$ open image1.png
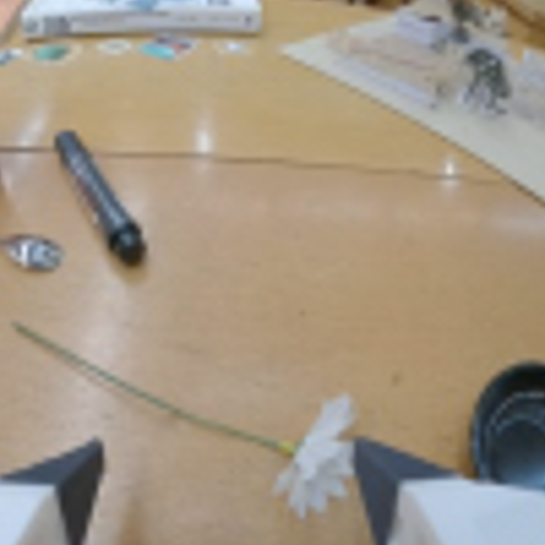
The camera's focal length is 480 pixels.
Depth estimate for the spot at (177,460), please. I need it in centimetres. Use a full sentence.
Along the camera's viewing axis, the spot at (177,460) is 20.0 cm out.

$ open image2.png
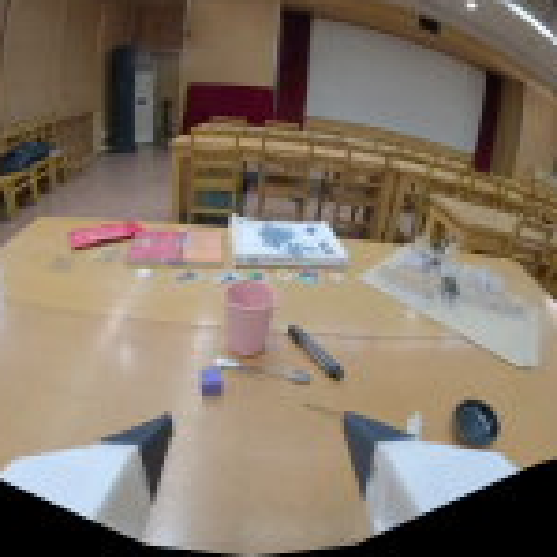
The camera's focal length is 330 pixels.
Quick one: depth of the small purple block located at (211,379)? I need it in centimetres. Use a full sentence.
By my estimate, the small purple block located at (211,379) is 43.2 cm from the camera.

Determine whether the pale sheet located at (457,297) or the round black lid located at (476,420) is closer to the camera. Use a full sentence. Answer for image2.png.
Of the pale sheet located at (457,297) and the round black lid located at (476,420), nearest the camera position is the round black lid.

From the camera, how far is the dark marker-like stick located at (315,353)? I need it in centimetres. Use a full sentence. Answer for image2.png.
In camera coordinates, the dark marker-like stick located at (315,353) has a depth of 52.3 cm.

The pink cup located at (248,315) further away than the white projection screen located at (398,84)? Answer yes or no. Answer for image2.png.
No.

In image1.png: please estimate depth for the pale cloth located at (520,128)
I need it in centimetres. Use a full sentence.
Measured from the camera, the pale cloth located at (520,128) is 45.4 cm away.

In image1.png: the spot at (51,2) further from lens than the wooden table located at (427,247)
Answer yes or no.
Yes.

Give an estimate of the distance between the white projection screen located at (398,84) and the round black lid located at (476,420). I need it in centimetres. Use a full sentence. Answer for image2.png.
The Euclidean distance from the white projection screen located at (398,84) to the round black lid located at (476,420) measures 679.0 cm.

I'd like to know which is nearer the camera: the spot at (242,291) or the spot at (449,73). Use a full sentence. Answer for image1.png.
Of the spot at (449,73) and the spot at (242,291), the one nearer the lens is the spot at (242,291).

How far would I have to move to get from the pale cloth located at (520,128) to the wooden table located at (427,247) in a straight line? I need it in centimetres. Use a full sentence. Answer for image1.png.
As the crow flies, the pale cloth located at (520,128) to the wooden table located at (427,247) is 25.8 cm.

